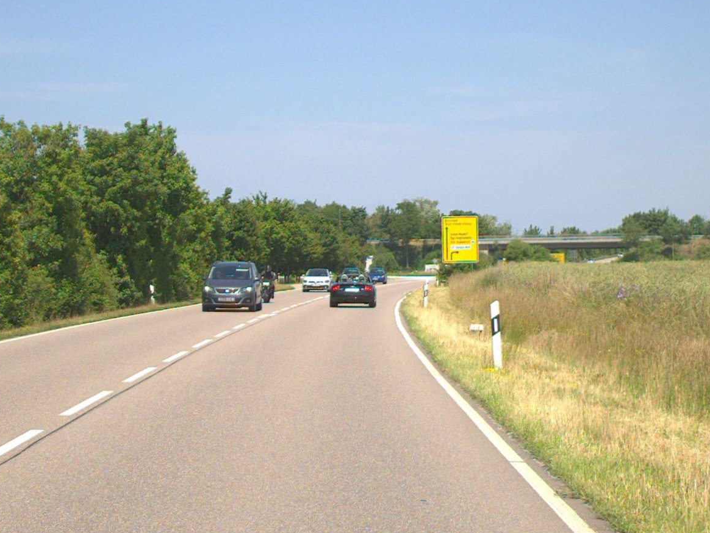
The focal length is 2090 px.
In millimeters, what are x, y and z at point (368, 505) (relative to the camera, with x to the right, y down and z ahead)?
(85, 1511, 13313)

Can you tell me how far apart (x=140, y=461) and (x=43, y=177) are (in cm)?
4824

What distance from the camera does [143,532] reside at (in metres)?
11.8

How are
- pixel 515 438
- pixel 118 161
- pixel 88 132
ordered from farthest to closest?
pixel 118 161
pixel 88 132
pixel 515 438

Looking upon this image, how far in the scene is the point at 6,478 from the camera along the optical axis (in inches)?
572

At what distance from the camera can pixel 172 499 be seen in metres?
13.5

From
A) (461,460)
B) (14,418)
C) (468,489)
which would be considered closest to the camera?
(468,489)

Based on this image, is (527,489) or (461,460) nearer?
(527,489)

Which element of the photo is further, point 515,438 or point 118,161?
point 118,161

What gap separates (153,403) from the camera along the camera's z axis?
73.6 feet

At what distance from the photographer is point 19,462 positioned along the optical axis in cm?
1590

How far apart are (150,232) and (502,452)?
206ft

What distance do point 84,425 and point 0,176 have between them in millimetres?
34947

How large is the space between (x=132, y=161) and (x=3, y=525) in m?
66.9

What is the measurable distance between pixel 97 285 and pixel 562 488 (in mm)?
51719

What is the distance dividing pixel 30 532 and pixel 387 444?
6.40m

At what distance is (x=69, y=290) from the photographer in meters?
62.1

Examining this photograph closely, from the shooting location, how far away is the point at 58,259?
205 feet

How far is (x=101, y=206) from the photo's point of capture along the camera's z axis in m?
67.7

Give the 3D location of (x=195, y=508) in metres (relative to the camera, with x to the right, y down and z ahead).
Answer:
(-1.00, 1.50, 13.04)

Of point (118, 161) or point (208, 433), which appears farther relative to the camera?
point (118, 161)

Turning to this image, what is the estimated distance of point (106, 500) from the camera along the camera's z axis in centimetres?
1339

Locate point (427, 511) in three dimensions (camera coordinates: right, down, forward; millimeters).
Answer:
(452, 1514, 12983)
